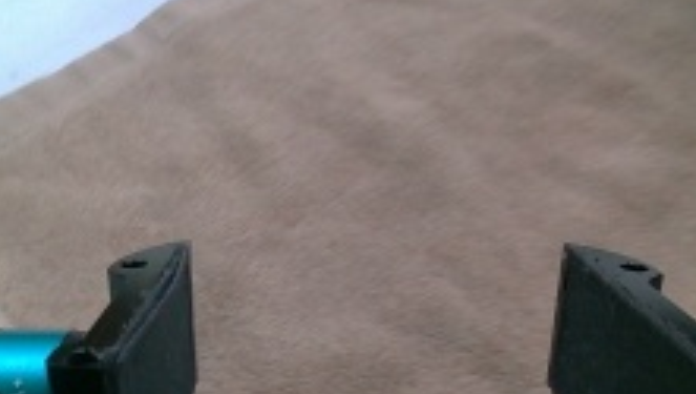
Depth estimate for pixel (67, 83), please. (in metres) 0.250
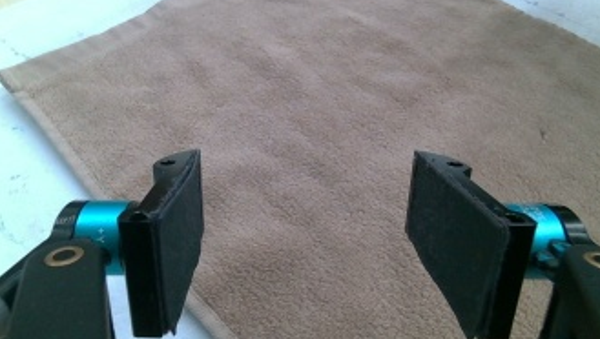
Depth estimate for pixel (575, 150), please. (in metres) 0.263
